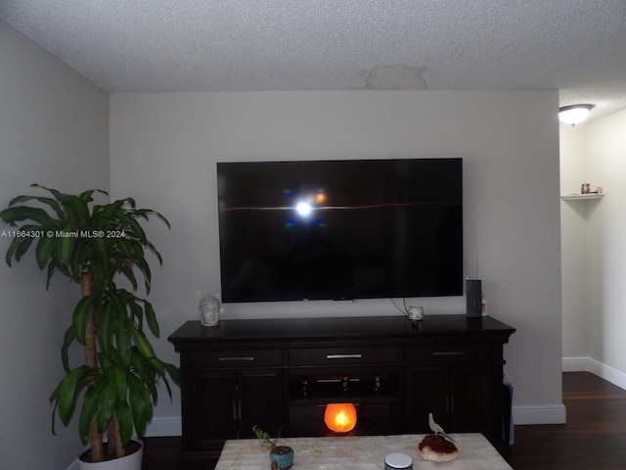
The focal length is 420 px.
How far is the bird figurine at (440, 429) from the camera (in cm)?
189.5
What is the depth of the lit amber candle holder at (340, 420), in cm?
264.8
